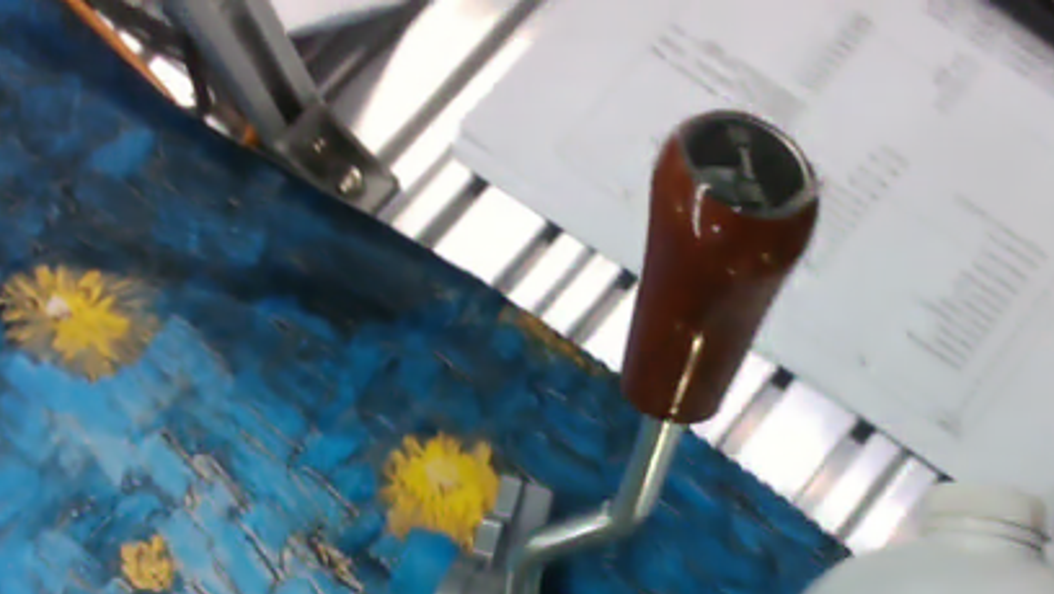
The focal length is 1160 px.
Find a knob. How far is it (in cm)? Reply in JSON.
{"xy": [734, 182], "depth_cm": 26.0}
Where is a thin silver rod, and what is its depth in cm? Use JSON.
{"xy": [608, 525], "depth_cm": 34.3}
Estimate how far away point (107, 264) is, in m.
0.50
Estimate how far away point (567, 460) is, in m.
0.47
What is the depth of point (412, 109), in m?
0.52
